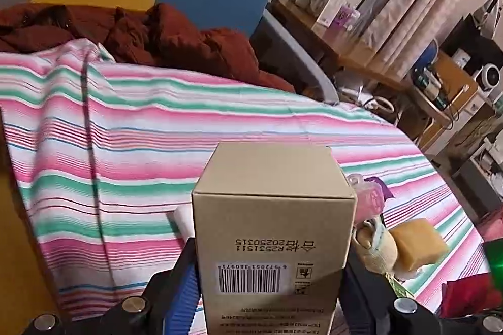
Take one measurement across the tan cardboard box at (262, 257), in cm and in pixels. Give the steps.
Actual span ~ 5.0 cm
Edge pixels: (197, 257), (346, 257)
Span in the image = 346 - 197 = 149 px
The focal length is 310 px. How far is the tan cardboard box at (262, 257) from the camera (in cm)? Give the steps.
Distance from the camera = focal length * actual span / span in the image = 310 * 5.0 / 149 = 10.4 cm
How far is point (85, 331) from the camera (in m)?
0.066
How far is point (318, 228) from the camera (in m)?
0.097
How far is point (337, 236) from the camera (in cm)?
9.8
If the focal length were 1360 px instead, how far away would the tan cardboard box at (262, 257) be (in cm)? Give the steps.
Distance from the camera = focal length * actual span / span in the image = 1360 * 5.0 / 149 = 45.6 cm
